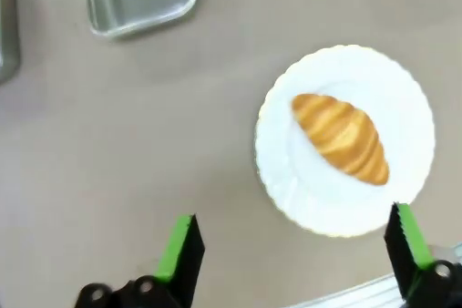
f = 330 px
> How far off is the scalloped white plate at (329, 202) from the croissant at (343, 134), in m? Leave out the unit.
0.093
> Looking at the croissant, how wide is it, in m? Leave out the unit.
0.065
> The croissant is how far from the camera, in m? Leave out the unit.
0.341
